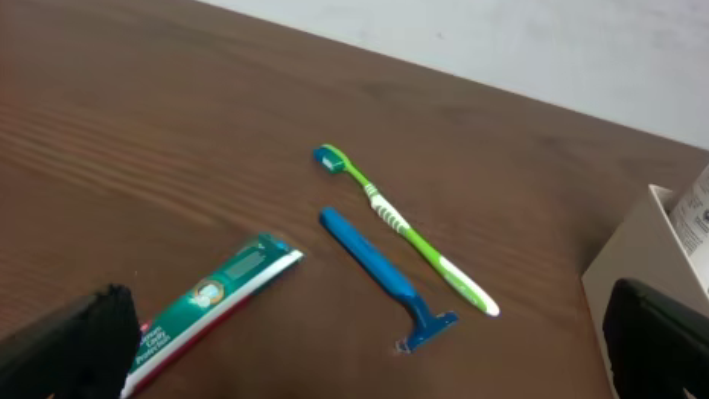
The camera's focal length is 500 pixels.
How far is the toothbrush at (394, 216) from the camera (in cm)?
37.4
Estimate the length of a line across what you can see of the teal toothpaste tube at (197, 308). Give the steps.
Actual span ≈ 2.1 cm
Edge pixels: (185, 294), (211, 325)
Span in the image = √((211 − 185)² + (325 − 294)²) = 40 px
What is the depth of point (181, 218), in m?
0.322
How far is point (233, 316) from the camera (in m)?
0.271
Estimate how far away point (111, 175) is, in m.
0.338
